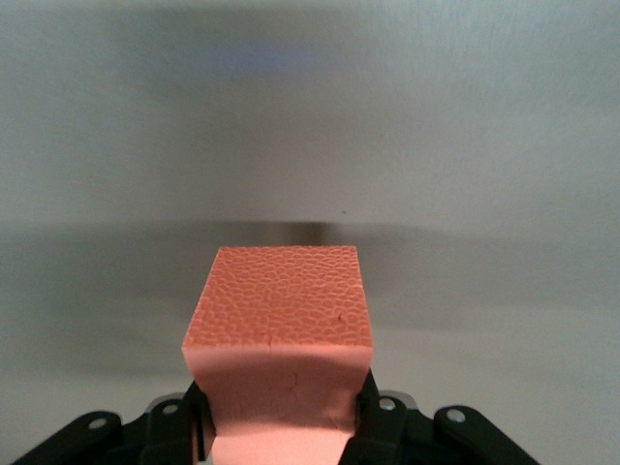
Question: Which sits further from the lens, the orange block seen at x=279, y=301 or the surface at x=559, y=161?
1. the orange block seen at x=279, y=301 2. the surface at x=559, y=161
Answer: 2.

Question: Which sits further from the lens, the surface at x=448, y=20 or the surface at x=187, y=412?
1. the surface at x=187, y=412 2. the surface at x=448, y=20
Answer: 2.

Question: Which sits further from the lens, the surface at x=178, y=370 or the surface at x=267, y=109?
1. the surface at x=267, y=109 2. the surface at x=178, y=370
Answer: 2.

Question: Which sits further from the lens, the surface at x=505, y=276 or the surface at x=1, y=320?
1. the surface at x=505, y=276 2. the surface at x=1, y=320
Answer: 2.

